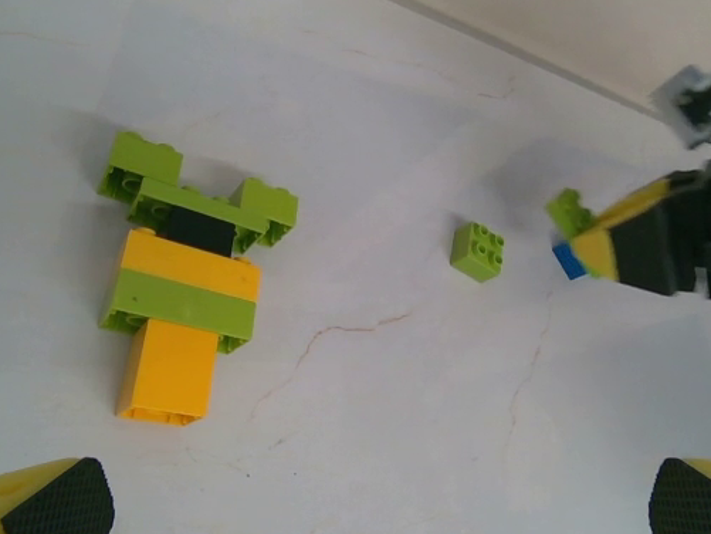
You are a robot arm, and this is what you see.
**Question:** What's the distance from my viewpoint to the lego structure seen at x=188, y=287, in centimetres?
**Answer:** 25

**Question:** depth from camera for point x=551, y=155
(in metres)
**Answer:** 0.52

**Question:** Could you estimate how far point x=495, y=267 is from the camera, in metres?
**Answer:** 0.40

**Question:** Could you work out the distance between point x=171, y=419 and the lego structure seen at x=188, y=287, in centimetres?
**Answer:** 6

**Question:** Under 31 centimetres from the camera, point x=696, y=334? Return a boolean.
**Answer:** False

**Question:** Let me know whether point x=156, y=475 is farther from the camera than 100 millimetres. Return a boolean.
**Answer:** True

